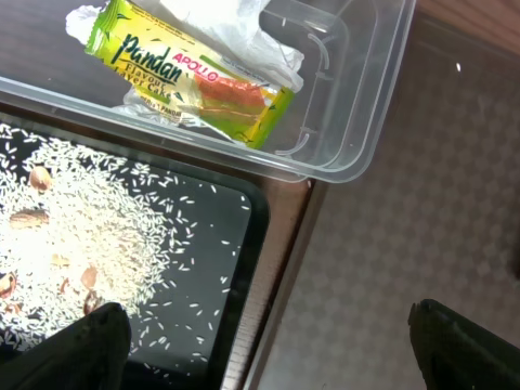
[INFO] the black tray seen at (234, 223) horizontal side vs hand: left
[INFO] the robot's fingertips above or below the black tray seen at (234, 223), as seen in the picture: below
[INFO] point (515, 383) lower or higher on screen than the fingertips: lower
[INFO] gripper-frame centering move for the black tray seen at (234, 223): left by 2.6 centimeters, then down by 7.6 centimeters
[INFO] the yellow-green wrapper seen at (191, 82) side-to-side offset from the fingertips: left by 5.3 centimeters
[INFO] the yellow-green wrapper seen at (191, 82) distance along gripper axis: 18.7 centimeters
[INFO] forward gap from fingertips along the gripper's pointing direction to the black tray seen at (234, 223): 17.9 centimeters
